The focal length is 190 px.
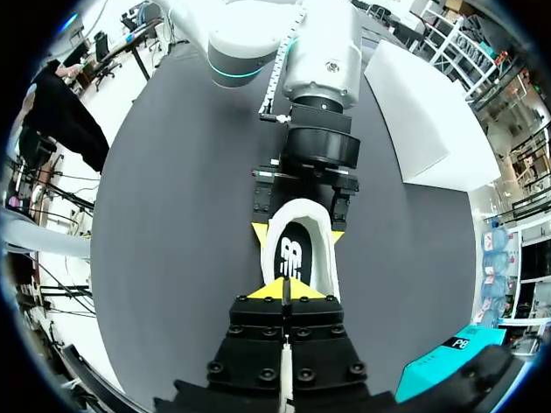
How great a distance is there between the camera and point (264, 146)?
1.018ft

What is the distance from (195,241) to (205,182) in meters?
0.097

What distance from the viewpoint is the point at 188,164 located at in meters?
0.298

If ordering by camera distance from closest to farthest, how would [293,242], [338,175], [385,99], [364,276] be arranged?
[338,175] → [293,242] → [364,276] → [385,99]

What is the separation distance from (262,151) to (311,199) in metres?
0.116

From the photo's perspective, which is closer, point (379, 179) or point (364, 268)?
point (364, 268)

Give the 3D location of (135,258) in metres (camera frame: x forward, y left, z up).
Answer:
(0.249, 0.254, -0.090)

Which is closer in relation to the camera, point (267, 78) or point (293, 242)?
point (293, 242)

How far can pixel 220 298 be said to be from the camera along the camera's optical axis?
24.2cm

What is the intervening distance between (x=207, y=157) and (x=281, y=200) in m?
0.153

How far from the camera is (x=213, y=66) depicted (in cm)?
20.7

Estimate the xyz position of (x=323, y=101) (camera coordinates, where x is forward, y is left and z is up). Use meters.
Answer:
(0.171, -0.050, 0.114)

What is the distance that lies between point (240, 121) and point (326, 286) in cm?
31.8

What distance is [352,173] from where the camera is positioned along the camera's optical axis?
11.92 inches

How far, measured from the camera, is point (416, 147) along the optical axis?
25.2 centimetres

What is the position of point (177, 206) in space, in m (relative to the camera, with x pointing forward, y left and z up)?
(0.277, 0.163, 0.000)

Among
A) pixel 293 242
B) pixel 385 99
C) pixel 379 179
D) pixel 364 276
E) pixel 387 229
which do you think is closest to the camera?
pixel 293 242

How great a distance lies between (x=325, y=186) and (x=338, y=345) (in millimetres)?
260

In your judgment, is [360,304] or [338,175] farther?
[360,304]

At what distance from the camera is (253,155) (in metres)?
0.305

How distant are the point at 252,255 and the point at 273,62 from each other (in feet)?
1.585

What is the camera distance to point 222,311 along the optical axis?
0.236 metres

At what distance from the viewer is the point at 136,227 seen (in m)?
0.264
